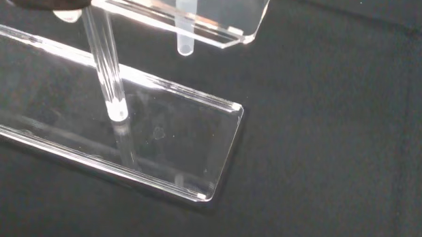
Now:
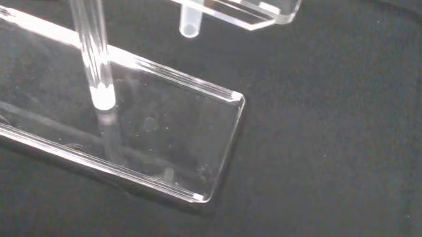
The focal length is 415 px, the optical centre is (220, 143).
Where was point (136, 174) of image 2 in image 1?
[147, 177]
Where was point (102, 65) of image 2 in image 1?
[115, 82]
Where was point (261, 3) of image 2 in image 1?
[229, 27]
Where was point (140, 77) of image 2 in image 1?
[150, 92]
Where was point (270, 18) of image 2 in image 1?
[236, 38]
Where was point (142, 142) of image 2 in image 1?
[151, 149]
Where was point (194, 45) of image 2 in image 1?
[199, 63]
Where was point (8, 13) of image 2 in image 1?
[35, 40]
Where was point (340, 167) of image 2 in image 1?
[332, 169]
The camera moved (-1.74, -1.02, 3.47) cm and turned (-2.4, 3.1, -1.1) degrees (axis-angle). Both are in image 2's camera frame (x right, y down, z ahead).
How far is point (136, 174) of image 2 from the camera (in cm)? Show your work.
Match in image 1: (147, 177)
Lens distortion: small
Without the rotation = (147, 177) rotated by (2.4, -3.1, 1.1) degrees = (123, 158)
Shift in y = 158 - 174 = -16 px
Pixels from centre = 158 - 143 = 15 px
Depth = (focal length · move down - pixels from centre · move ahead) / shift = (415 · (-1.02) - 15 · 3.47) / (-16) = (-423.3 - 52.05) / (-16) = -475.35 / (-16) = 29.7 cm
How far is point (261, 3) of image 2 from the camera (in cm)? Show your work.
Match in image 1: (229, 27)
Lens distortion: small
Without the rotation = (229, 27) rotated by (2.4, -3.1, 1.1) degrees = (209, 8)
Shift in x = 209 - 261 = -52 px
Pixels from centre = 209 - 220 = -11 px
Depth = (focal length · move right - pixels from centre · move ahead) / shift = (415 · (-1.74) - (-11) · 3.47) / (-52) = (-722.1 - (-38.17)) / (-52) = -683.93 / (-52) = 13.2 cm
